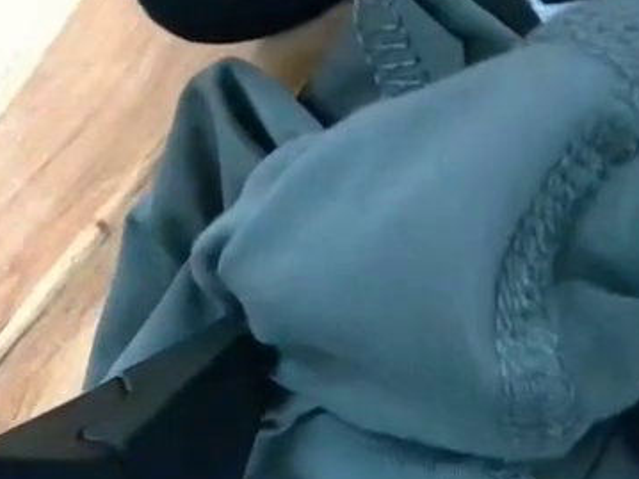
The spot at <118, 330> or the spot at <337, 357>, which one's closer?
the spot at <337, 357>
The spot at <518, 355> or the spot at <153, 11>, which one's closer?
the spot at <518, 355>
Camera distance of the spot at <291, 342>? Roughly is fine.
81 mm
